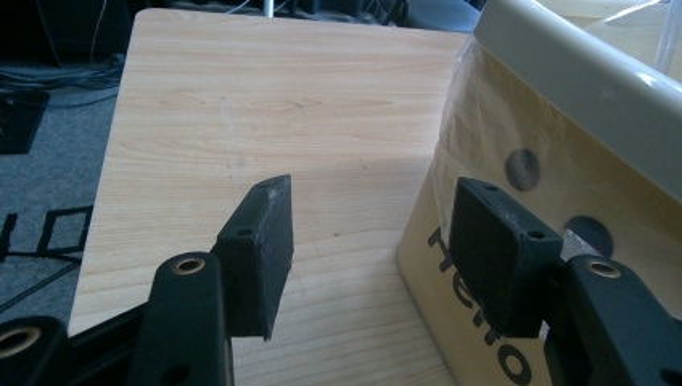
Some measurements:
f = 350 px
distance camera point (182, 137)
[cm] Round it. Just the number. 25
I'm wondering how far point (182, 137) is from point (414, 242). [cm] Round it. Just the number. 18
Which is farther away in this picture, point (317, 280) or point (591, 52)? point (317, 280)
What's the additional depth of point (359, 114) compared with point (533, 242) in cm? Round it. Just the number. 24
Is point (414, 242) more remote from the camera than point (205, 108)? No.
